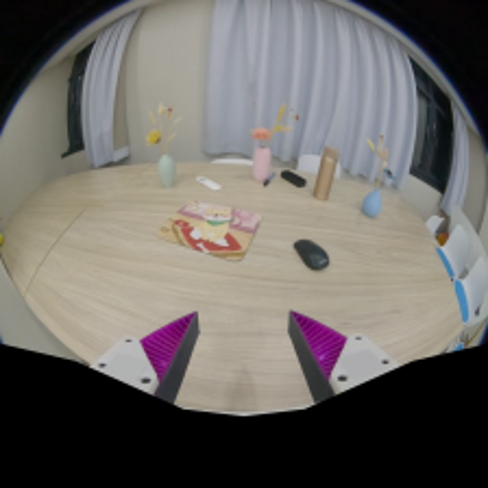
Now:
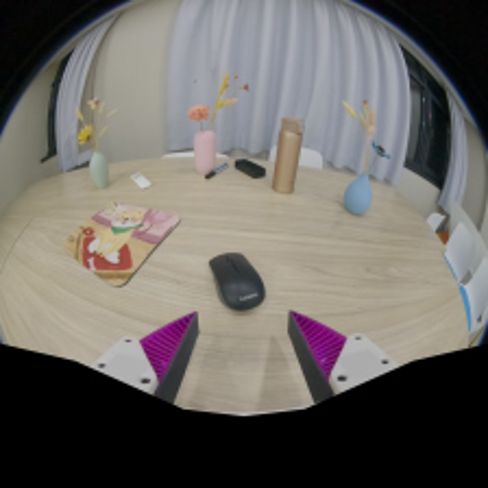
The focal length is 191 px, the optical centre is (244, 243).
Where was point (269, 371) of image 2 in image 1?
[337, 300]
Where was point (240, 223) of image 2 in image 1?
[301, 221]
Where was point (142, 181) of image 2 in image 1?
[212, 184]
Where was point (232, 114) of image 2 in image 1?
[266, 125]
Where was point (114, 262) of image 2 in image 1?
[225, 245]
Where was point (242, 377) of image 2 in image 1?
[326, 304]
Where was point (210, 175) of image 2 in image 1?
[266, 183]
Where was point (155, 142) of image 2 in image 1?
[194, 145]
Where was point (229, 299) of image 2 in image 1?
[313, 263]
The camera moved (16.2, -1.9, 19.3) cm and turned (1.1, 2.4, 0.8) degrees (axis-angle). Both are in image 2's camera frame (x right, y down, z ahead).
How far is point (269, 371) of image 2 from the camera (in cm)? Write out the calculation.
In image 1: (337, 300)
Lens distortion: too large to triangulate
Depth by eye ≈ 18.5 cm
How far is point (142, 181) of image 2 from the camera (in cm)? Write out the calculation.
In image 1: (212, 184)
Lens distortion: too large to triangulate
Depth by eye ≈ 51.5 cm
